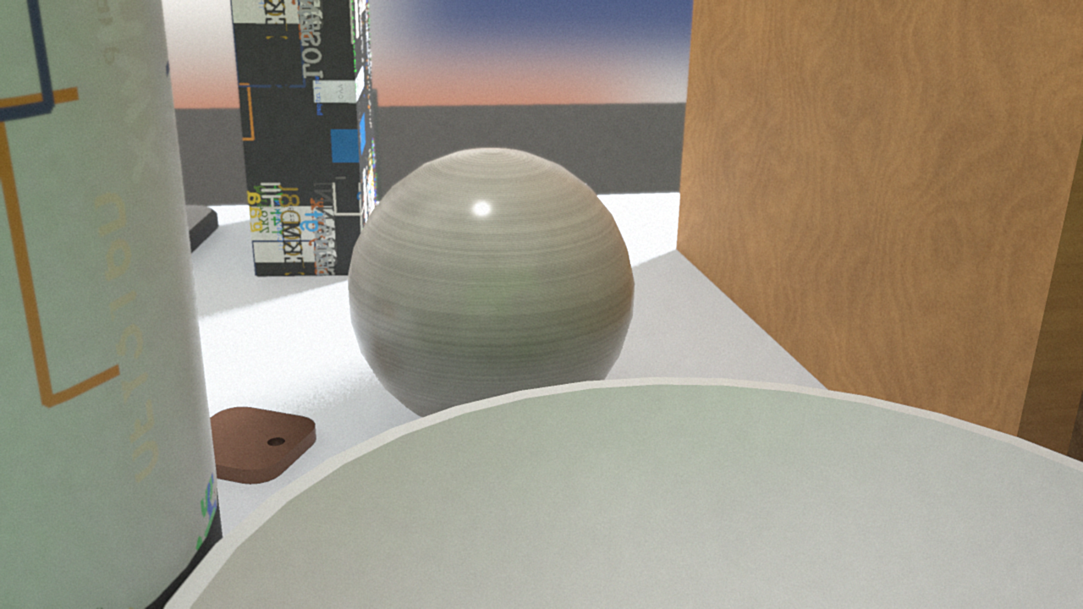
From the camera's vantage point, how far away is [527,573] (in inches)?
6.35

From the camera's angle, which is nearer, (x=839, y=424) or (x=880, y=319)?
(x=839, y=424)

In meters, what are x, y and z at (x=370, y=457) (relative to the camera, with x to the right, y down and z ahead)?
(-0.026, 0.023, 0.151)

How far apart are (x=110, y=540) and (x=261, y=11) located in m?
0.233

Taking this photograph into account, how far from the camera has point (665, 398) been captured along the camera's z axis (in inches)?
6.89

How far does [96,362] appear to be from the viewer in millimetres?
102

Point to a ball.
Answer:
(488, 281)

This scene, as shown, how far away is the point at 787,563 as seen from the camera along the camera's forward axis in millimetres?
167

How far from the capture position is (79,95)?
94 millimetres

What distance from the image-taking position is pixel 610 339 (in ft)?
0.707

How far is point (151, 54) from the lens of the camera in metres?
0.107

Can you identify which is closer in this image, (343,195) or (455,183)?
(455,183)

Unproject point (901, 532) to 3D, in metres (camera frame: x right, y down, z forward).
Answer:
(0.059, 0.038, 0.163)

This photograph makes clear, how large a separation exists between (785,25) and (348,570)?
0.201m

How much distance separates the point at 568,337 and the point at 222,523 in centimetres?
8.0

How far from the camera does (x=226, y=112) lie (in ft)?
14.303

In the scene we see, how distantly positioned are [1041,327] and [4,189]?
0.169 meters
